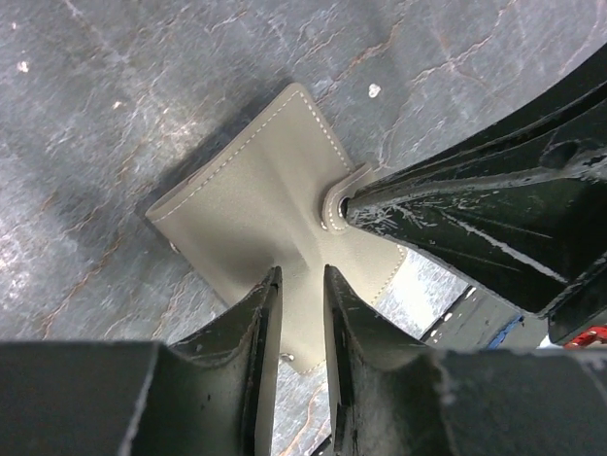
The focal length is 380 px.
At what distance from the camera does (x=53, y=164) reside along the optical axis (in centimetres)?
12.1

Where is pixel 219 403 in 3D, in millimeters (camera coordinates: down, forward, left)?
(23, 49, 11)

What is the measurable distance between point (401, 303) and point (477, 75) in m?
0.139

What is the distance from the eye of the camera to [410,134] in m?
0.199

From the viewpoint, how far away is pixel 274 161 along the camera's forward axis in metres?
0.153

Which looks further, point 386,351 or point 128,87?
point 128,87

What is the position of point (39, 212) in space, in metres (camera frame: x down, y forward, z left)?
(-0.005, 0.122, 0.085)

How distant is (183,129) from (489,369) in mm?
132

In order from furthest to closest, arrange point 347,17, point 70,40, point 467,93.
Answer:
point 467,93
point 347,17
point 70,40

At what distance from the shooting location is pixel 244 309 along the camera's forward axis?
0.101 meters

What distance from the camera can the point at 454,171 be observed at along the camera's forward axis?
0.123 meters

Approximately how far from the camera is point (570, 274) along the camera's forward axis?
0.118 metres

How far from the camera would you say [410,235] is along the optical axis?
0.149m

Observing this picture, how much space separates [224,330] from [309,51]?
0.404ft

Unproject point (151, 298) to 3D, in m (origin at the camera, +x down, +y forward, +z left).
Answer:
(0.027, 0.146, 0.058)

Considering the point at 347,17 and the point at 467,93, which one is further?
the point at 467,93

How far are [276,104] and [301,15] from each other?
0.129 ft

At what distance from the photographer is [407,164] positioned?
20.3 centimetres

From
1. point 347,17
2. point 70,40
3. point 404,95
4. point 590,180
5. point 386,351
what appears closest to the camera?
point 386,351

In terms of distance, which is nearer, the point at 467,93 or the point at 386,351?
the point at 386,351

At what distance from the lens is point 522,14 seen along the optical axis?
0.227m

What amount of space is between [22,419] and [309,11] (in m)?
0.165
